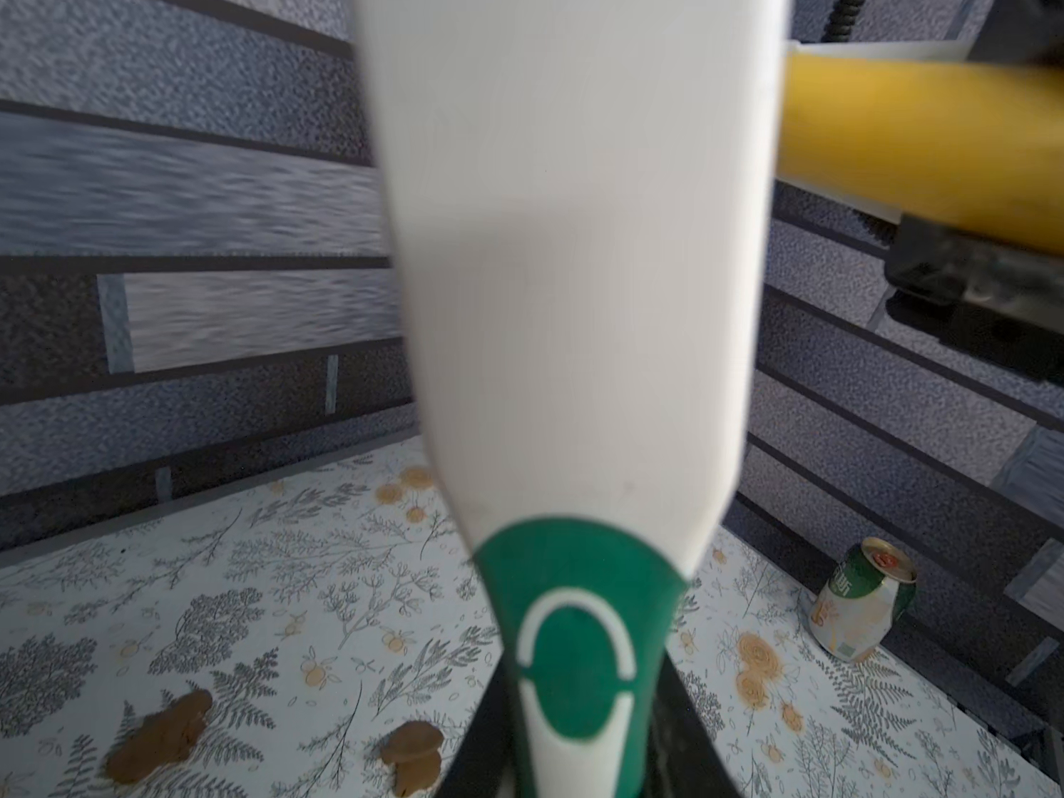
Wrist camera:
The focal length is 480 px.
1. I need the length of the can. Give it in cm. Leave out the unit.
12.4
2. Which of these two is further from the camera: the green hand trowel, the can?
can
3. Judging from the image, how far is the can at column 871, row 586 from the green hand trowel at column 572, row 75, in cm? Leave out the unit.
56.4
